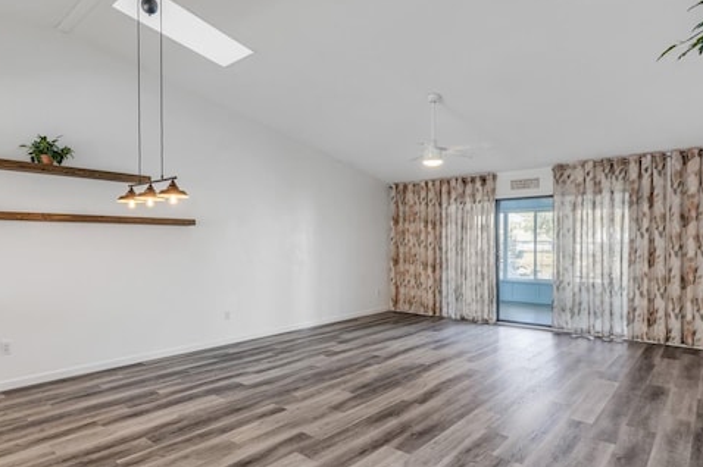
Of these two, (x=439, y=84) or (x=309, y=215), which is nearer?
(x=439, y=84)

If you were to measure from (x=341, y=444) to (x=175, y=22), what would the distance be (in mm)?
4662

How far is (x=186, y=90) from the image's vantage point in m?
5.71

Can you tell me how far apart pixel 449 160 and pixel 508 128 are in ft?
5.04

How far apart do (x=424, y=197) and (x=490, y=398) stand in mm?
5239

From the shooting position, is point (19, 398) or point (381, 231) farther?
point (381, 231)

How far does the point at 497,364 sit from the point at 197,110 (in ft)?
17.0

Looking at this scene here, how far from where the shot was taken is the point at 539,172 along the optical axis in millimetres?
7373

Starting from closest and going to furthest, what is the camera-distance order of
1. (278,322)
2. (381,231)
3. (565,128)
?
(565,128) → (278,322) → (381,231)

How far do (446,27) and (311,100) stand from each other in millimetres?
2245

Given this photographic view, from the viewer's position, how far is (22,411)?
3.50 meters

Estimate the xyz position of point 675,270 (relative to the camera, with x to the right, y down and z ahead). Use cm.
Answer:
(447, 53, 611)

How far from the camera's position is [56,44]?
4545 millimetres

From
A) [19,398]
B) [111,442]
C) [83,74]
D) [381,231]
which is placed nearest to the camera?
[111,442]

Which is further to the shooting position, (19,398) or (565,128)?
(565,128)

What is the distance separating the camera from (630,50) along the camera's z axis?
4.08 metres

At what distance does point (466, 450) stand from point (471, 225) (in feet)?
17.9

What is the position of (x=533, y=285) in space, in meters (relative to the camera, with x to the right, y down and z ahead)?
(4.27, 1.26, 10.21)

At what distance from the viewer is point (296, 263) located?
7164 mm

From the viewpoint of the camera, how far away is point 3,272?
158 inches

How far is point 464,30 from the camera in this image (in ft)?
13.3

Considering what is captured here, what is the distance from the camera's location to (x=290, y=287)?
23.1 feet

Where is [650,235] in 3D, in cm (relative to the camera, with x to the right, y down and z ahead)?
(427, 4, 632)
